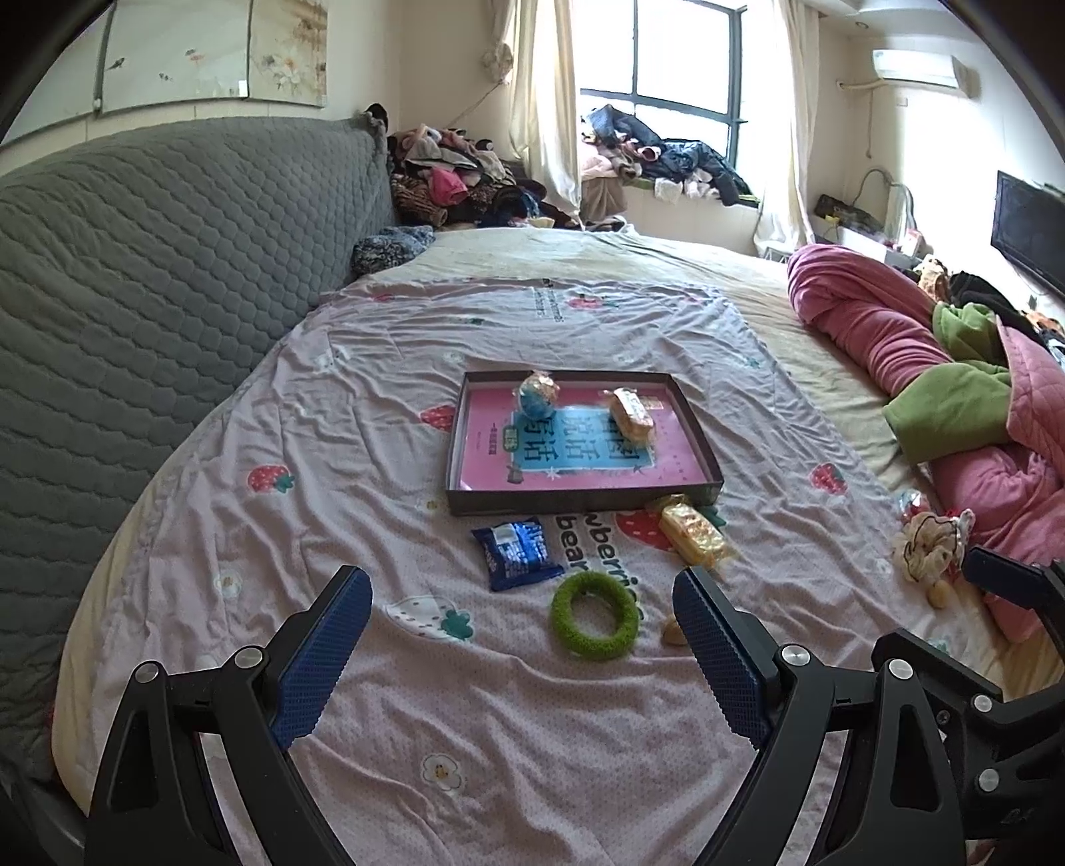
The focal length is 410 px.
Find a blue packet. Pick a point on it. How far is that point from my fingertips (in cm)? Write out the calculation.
Where the fingertips would meet: pixel (525, 563), depth: about 13.1 cm
Blue packet: pixel (516, 551), depth: about 37.1 cm
Forward = object depth - fingertip depth = 37.1 - 13.1 = 24.0 cm
Right of the fingertips: about -0.9 cm
Down from the fingertips: about 5.3 cm
Distance = sqrt(forward^2 + right^2 + down^2) = sqrt(24.0^2 + (-0.9)^2 + 5.3^2) = 24.6 cm
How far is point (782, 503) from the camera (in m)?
0.419
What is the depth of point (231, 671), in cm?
6.1
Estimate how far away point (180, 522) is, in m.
0.355
